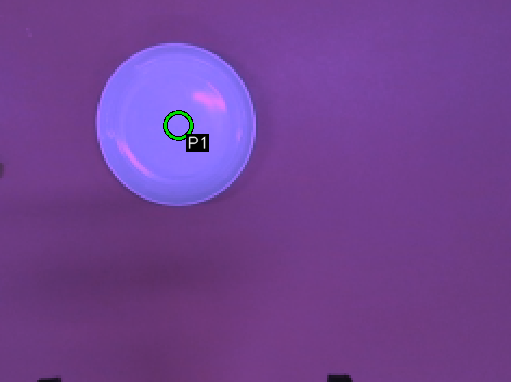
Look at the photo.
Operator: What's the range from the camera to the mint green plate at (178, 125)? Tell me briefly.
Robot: The mint green plate at (178, 125) sits about 578mm away.
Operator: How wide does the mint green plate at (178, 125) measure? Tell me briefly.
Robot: I'd estimate 199mm.
